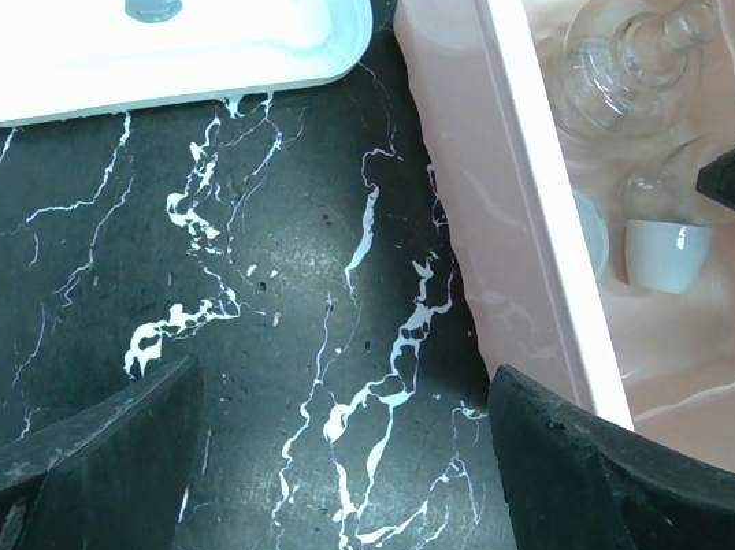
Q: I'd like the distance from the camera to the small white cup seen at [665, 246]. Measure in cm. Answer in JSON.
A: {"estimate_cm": 32.5}
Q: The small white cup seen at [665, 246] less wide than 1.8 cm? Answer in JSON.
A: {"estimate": false}
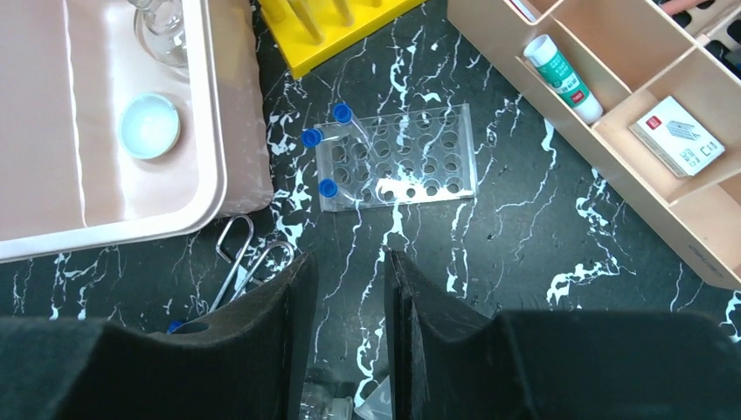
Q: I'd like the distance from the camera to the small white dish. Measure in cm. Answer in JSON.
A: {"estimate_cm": 37.5}
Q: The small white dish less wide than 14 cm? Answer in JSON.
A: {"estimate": true}
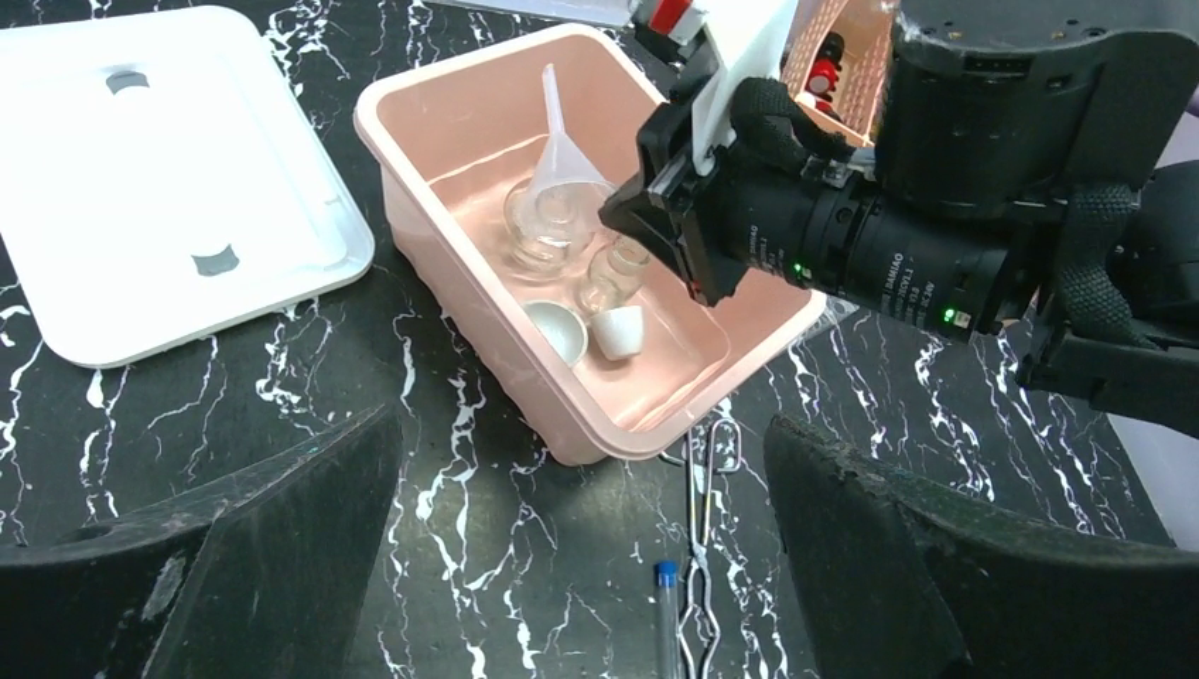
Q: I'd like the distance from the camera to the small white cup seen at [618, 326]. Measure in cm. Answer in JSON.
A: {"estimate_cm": 49.0}
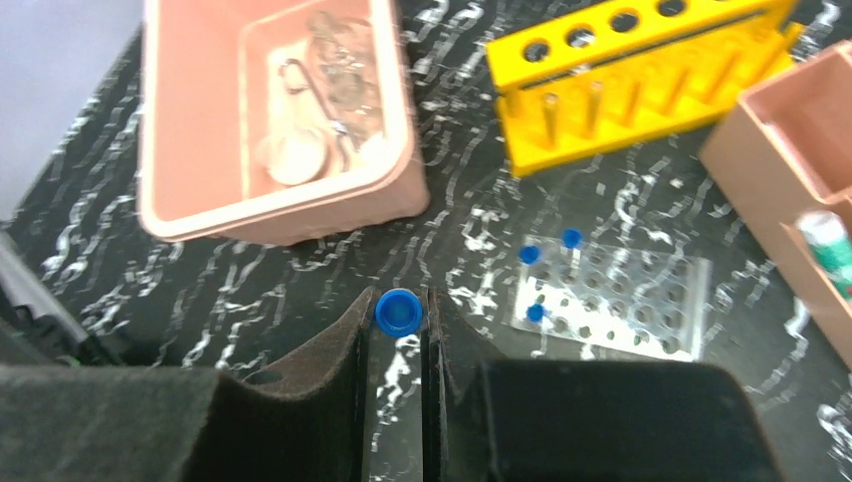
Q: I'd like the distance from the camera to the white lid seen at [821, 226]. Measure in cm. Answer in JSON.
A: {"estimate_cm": 26.5}
